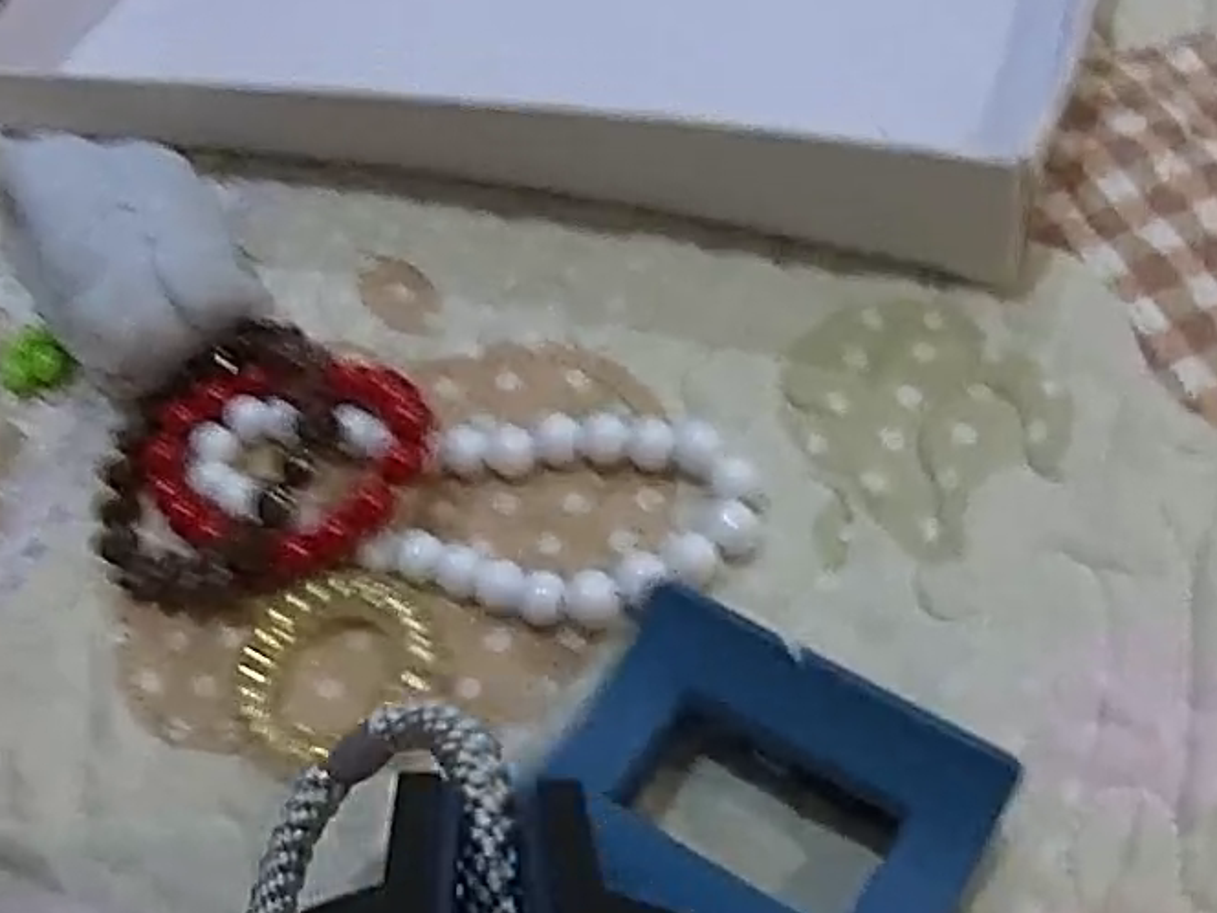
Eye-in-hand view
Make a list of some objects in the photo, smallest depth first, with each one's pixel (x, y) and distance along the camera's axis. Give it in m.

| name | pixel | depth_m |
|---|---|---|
| white bead bracelet | [723, 527] | 0.192 |
| red bead bracelet | [303, 550] | 0.213 |
| yellow coil hair tie | [294, 618] | 0.216 |
| brown bead bracelet | [230, 574] | 0.221 |
| gray plush toy | [123, 250] | 0.239 |

